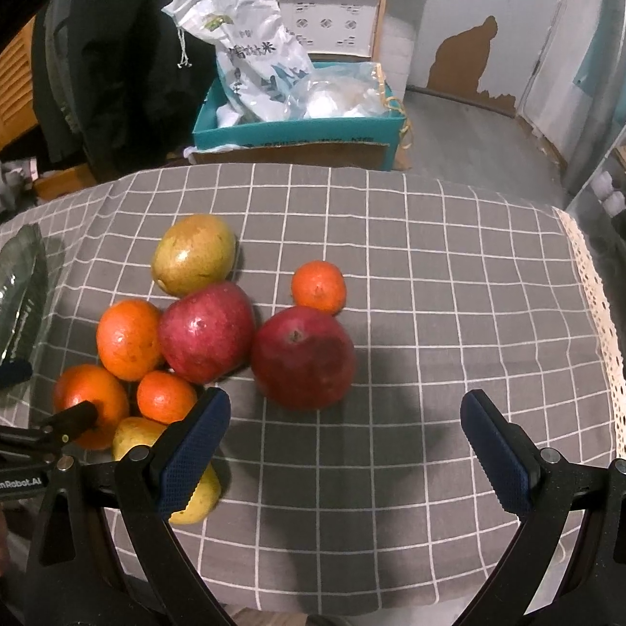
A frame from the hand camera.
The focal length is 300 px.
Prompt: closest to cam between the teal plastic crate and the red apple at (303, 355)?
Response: the red apple

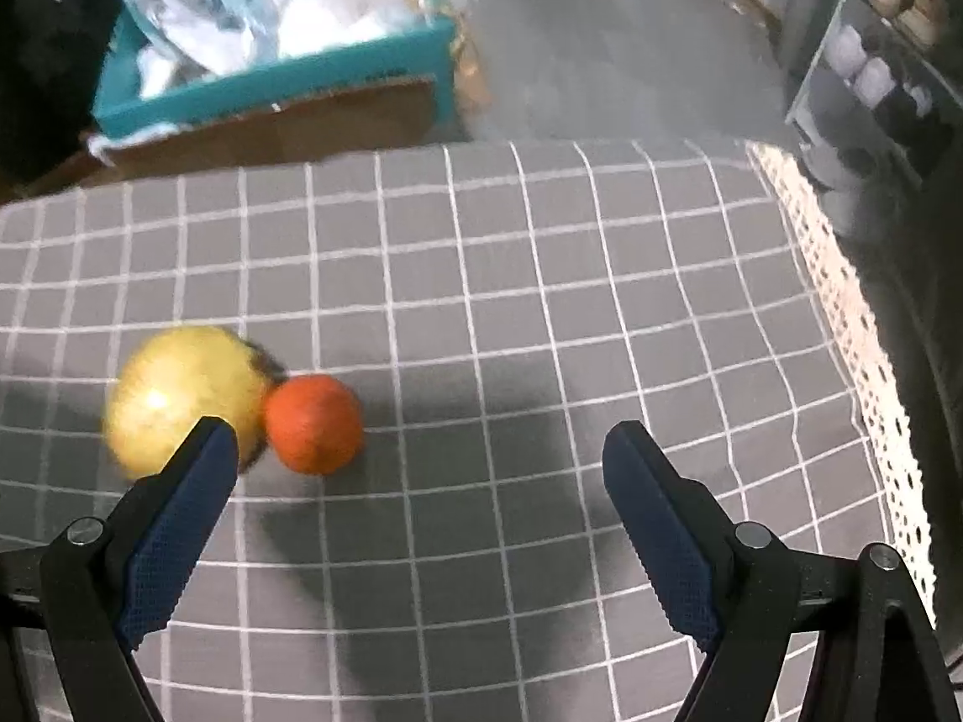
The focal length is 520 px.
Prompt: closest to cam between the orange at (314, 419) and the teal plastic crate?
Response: the orange

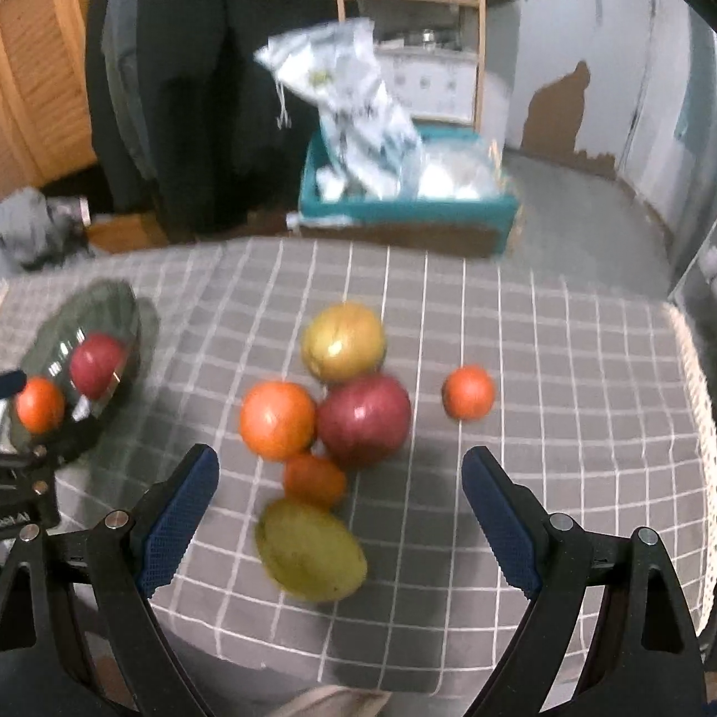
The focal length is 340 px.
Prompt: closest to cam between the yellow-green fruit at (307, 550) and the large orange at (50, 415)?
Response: the yellow-green fruit

